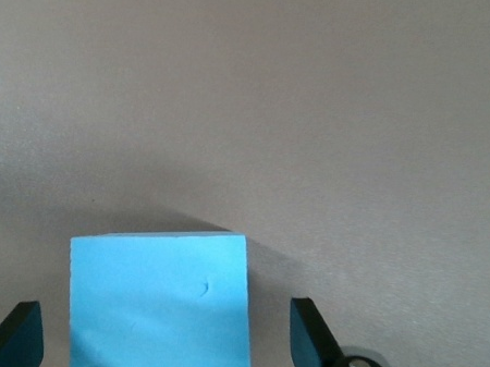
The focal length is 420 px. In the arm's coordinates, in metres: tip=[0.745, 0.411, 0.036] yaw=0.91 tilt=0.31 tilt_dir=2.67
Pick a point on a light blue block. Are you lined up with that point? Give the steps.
Light blue block: pixel (160, 321)
Going straight down, the gripper lands at: (166, 307)
Offset right in the picture ≈ 0.002 m
Offset up in the picture ≈ 0.000 m
Picture right, in the arm's axes = (cos(yaw), sin(yaw)) = (cos(0.91), sin(0.91)) = (0.614, 0.790)
Picture up, in the arm's axes = (-sin(yaw), cos(yaw)) = (-0.790, 0.614)
Move = offset right * picture right + offset up * picture up = 0.002 * (0.614, 0.790) + 0.000 * (-0.790, 0.614) = (0.001, 0.002) m
New position = tip + move = (0.745, 0.411) + (0.001, 0.002) = (0.746, 0.413) m
Length of the move = sqrt(0.001^2 + 0.002^2) = 0.002 m
Lined up (within 0.02 m)? 0.002 < 0.02, so yes
